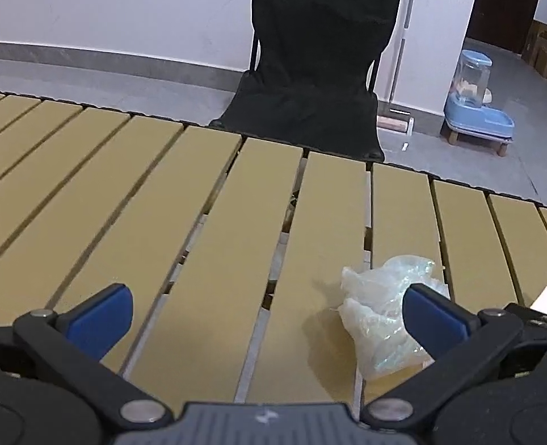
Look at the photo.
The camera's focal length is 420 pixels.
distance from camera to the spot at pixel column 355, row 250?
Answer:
Somewhere near 11.6 inches.
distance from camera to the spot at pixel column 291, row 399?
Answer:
Somewhere near 8.0 inches.
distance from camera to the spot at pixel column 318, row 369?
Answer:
Somewhere near 8.6 inches.
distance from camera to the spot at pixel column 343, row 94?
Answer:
Somewhere near 40.6 inches.
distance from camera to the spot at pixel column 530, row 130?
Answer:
Somewhere near 73.7 inches.
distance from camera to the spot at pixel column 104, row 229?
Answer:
Somewhere near 11.1 inches.
